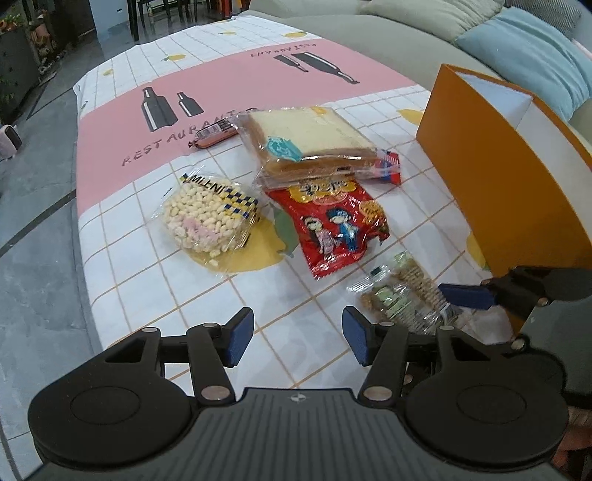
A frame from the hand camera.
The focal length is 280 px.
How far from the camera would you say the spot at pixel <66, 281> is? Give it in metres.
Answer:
around 0.607 m
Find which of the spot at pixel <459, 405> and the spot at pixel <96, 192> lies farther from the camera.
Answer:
the spot at pixel <96, 192>
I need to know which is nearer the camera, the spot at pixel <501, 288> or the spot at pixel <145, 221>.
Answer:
the spot at pixel <501, 288>
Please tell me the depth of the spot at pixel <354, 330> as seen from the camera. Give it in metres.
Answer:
around 0.119 m
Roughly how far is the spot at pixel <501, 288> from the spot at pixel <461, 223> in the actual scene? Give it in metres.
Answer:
around 0.121 m
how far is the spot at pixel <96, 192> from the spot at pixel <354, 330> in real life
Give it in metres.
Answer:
around 0.320 m
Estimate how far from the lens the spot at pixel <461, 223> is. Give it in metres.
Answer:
around 0.252 m
